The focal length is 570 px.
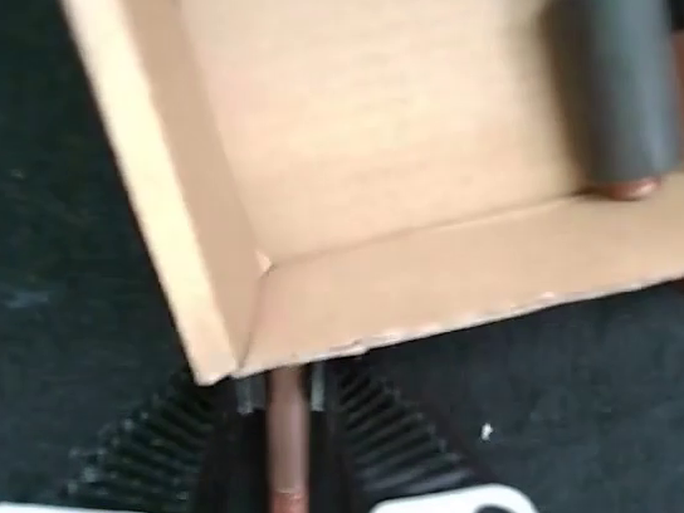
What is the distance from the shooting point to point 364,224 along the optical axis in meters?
0.102

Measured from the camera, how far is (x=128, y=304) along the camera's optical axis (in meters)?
0.101

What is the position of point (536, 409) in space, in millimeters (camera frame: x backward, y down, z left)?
(-115, 30, -38)

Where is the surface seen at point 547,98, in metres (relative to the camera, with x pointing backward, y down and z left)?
(-0.099, -0.027, -0.035)

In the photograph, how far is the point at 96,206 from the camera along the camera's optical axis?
0.094m

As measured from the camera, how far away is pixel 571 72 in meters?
0.097

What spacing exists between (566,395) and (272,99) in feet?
0.261

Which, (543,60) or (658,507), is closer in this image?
(543,60)

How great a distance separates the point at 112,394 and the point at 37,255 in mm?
29

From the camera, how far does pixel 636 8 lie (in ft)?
0.277

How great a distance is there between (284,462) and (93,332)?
1.73 inches

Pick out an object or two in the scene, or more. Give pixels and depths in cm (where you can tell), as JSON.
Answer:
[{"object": "copper bolt", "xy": [288, 474], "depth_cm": 11.2}, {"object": "cardboard box", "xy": [177, 223]}]

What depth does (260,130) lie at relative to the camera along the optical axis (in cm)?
9.5

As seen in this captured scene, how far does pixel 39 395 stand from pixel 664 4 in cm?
12.4

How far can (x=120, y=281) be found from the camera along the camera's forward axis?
99mm

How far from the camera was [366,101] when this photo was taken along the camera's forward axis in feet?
0.314

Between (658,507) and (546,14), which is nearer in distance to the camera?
(546,14)
